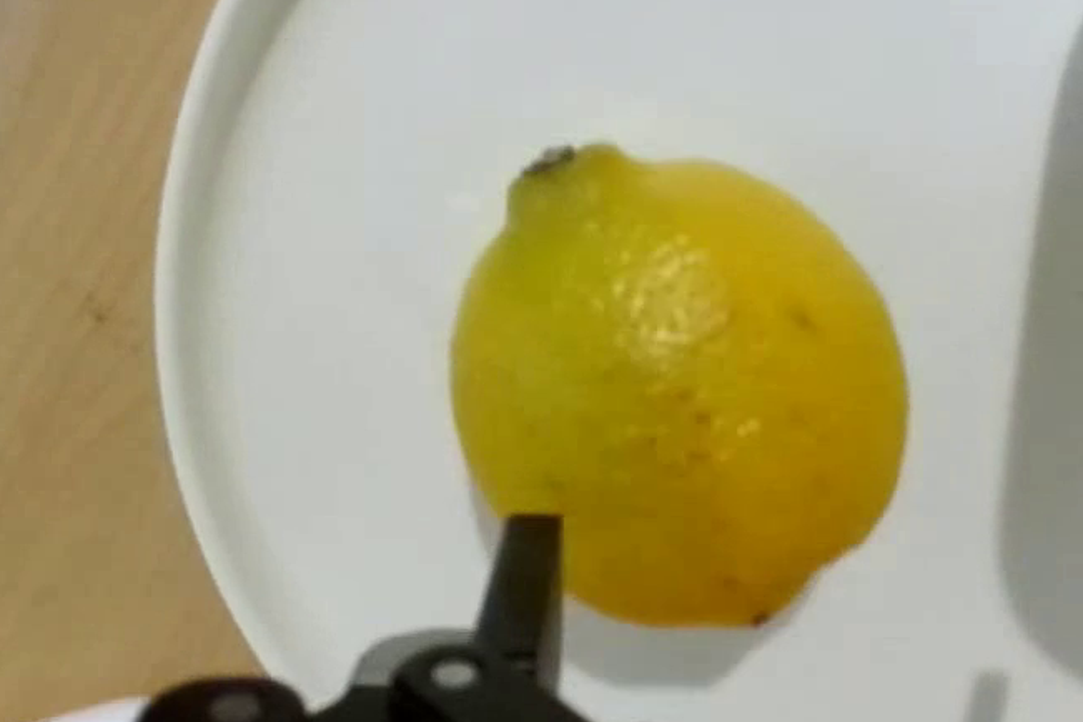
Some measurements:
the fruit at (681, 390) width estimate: 70 millimetres.
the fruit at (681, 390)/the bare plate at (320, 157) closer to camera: The fruit.
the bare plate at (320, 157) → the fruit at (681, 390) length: 91 millimetres.
